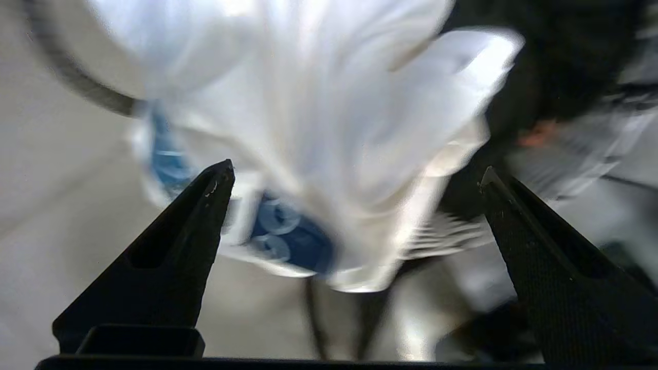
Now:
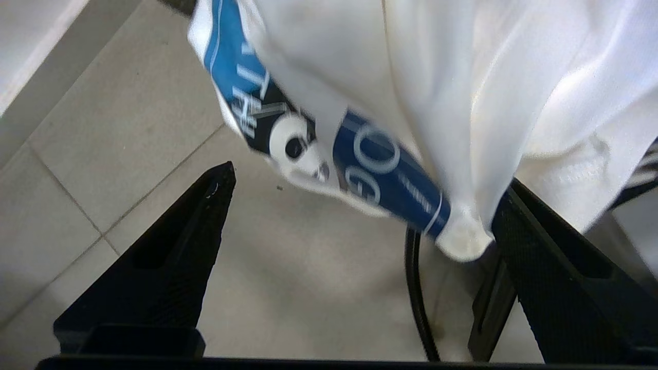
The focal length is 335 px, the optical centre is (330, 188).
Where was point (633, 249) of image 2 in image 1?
[457, 279]
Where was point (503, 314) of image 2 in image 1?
[375, 331]
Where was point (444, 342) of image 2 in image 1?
[334, 349]
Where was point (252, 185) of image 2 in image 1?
[151, 213]
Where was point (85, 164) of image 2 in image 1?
out of view
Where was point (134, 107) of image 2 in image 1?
[3, 124]
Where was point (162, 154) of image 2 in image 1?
[42, 178]
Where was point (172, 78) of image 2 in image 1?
[58, 98]
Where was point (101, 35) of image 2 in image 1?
out of view
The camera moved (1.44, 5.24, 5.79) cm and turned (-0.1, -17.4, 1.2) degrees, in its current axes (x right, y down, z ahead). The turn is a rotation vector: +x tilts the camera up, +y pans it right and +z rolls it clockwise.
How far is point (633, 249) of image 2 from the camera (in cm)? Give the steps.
Match in image 1: (457, 279)
Lens distortion: small
Corrected for the turn = (457, 279) rotated by (0.1, 17.4, -1.2) degrees = (596, 291)
Parallax in y = 291 - 249 = 42 px
Pixels from centre = 291 - 188 = 103 px
Depth = (focal length * move down - pixels from centre * move ahead) / parallax = (335 * 5.24 - 103 * 5.79) / 42 = (1755.4 - 596.37) / 42 = 1159.03 / 42 = 27.6 cm
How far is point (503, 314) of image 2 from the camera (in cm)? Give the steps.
Match in image 1: (375, 331)
Lens distortion: small
Corrected for the turn = (375, 331) rotated by (0.1, 17.4, -1.2) degrees = (490, 342)
Parallax in y = 342 - 314 = 28 px
Pixels from centre = 342 - 188 = 154 px
Depth = (focal length * move down - pixels from centre * move ahead) / parallax = (335 * 5.24 - 154 * 5.79) / 28 = (1755.4 - 891.66) / 28 = 863.74 / 28 = 30.8 cm
